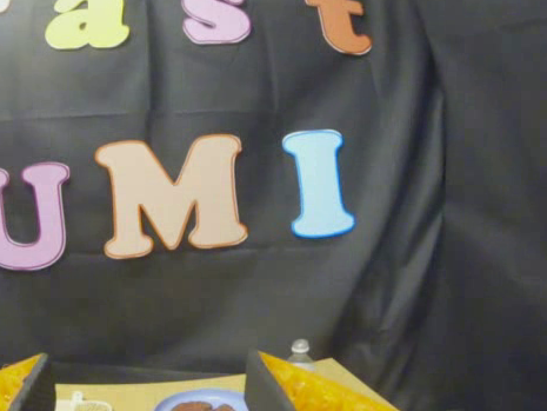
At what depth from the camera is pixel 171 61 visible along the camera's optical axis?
3.056 ft

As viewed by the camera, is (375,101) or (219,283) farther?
(375,101)

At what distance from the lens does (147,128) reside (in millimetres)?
904

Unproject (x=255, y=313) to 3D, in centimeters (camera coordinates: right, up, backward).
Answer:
(-3.3, -31.2, -94.6)

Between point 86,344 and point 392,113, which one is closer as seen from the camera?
point 86,344

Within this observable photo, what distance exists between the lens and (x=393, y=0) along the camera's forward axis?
113.1 centimetres

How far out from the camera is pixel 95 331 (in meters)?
0.841

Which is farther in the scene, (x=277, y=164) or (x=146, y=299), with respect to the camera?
(x=277, y=164)

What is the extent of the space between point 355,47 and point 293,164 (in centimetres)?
49.6

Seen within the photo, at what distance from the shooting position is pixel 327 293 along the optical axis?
985 millimetres

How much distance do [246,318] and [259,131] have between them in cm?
54.7

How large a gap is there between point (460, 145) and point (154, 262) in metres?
0.938

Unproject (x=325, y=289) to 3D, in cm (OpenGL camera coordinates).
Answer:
(14.4, -24.4, -98.5)

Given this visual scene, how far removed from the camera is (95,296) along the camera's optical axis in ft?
2.756

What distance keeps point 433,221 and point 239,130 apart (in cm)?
65.0

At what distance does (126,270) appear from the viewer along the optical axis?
86.4 cm

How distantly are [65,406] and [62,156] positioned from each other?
2.215 ft

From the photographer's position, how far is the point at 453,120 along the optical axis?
1061mm

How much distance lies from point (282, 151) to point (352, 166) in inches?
8.02

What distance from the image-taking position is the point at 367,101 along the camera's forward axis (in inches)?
42.54

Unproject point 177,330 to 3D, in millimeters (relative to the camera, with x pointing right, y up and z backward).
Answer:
(-225, -359, -896)
